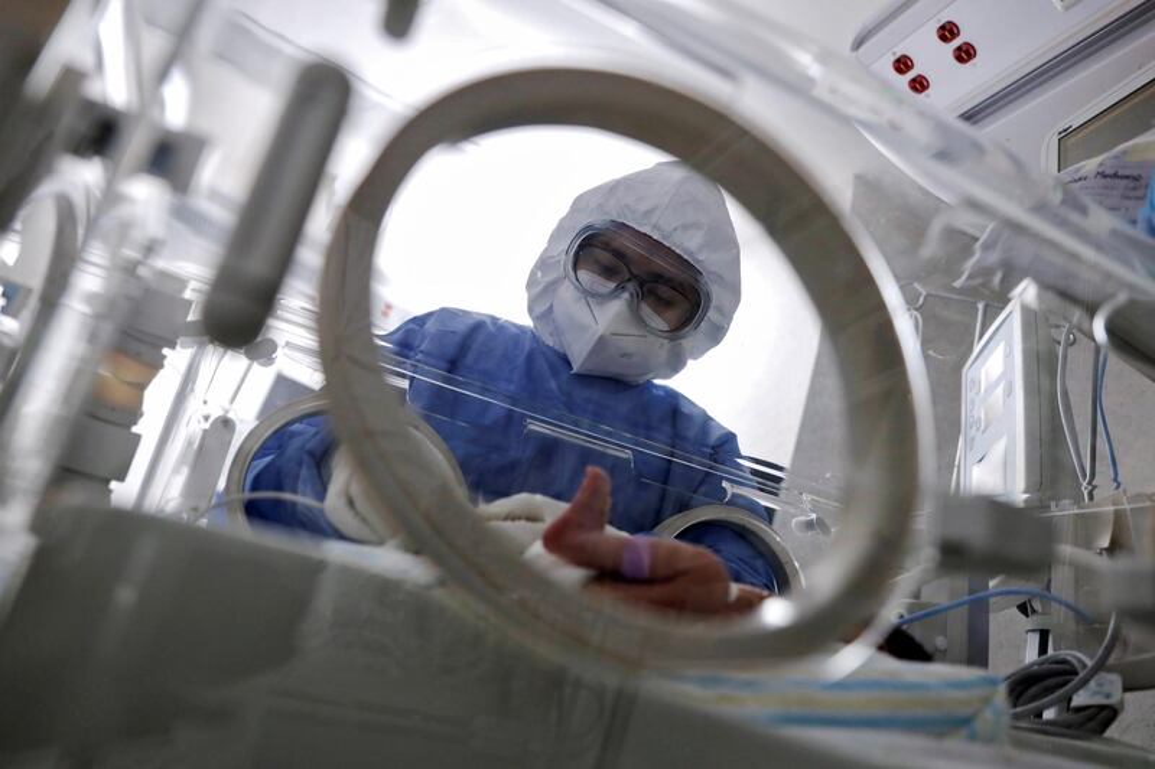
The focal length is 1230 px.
Say the depth of the surface at x=471, y=36. Use feet.
3.2 feet.

Can you tell how far the white n95 mask is from the camera, in feet?
4.3 feet.

What's the depth of the medical worker in this frame, in feet?
4.5 feet.

Tell me if the blue protective gown is beyond 9 feet from the camera.
No.

Determine whether the surface at x=176, y=593 or the surface at x=550, y=263 is closer to the camera.
The surface at x=176, y=593.

What depth does the camera see the surface at x=485, y=295 at, in feet?
4.1 feet.

What is the distance between the medical worker at pixel x=579, y=375 and the surface at x=176, y=593, measured point to point, in feet?
2.2 feet.

